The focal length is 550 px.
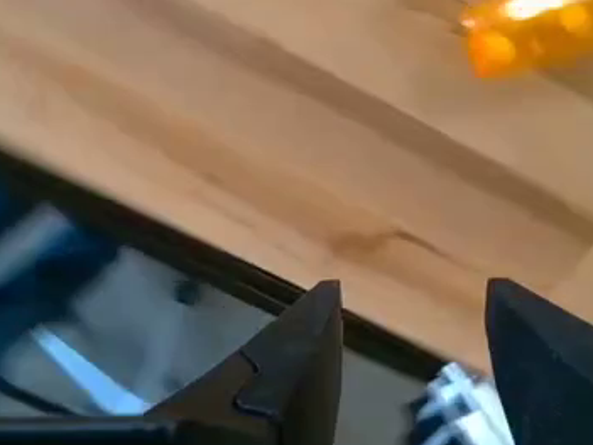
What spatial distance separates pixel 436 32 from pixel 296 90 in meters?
0.06

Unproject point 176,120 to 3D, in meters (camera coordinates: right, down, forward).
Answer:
(-0.046, -0.040, 0.223)

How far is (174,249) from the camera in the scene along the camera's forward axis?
255 millimetres

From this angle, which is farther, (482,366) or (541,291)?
(482,366)

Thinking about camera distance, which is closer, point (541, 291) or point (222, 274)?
point (541, 291)

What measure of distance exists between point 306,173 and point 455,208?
0.202 ft

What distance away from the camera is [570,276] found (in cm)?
21.9

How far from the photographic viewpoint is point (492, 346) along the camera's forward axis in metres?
0.10

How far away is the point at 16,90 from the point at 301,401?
21.4 cm

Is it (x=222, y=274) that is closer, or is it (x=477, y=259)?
(x=477, y=259)

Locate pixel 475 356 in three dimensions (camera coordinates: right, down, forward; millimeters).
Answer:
(85, 63, 252)

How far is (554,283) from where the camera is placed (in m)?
0.22

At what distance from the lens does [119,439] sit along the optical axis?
0.04 metres

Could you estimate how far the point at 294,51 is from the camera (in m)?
0.20

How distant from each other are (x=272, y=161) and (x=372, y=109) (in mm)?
46

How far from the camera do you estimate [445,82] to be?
0.623 feet

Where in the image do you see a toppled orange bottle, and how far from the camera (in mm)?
(573, 12), 164 mm

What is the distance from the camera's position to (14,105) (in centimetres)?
23.7
